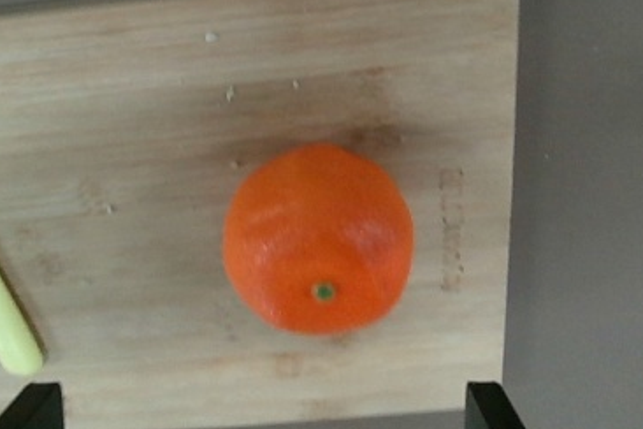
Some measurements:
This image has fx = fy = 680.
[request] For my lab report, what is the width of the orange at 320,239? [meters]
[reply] Close to 0.070 m.
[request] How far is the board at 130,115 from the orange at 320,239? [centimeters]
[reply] I'd say 9.5 cm.
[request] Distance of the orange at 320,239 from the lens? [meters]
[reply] It's 0.234 m away.
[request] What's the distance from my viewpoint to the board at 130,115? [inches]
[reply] The depth is 10.7 in.
